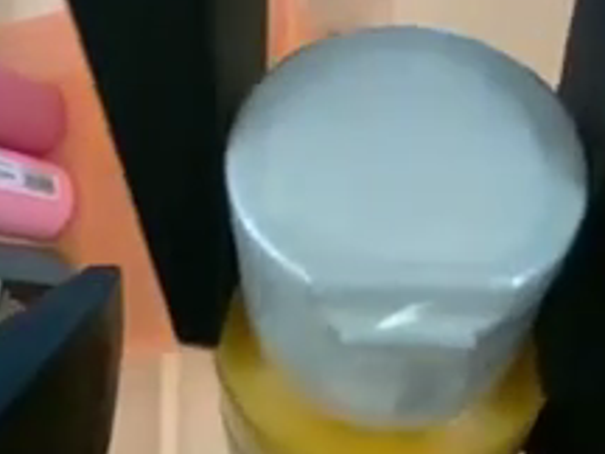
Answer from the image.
camera range gap point <91, 102> over point <261, 332> (cm)	46.9
point <107, 242> vs point <200, 312> nearer	point <200, 312>
measured distance point <261, 332> to point <200, 312> (cm)	0.7
lens-to-point <295, 186> distance (cm)	6.6
point <107, 242>–point <527, 149> distance (cm)	47.9
